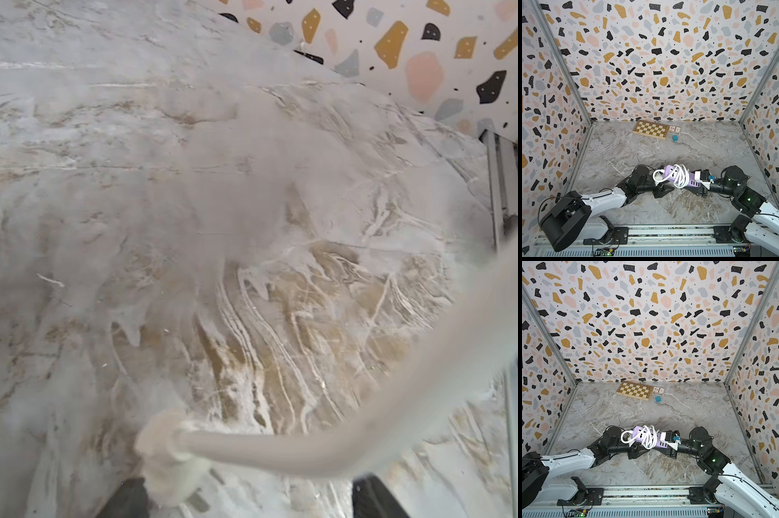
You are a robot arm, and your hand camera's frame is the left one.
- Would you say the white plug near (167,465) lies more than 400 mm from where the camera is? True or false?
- False.
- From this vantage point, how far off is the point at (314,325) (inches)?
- 10.5 in.
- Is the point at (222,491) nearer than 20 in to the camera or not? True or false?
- True.
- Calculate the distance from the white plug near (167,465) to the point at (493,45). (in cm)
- 62.8 cm.
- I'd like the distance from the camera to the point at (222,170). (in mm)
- 346 mm.
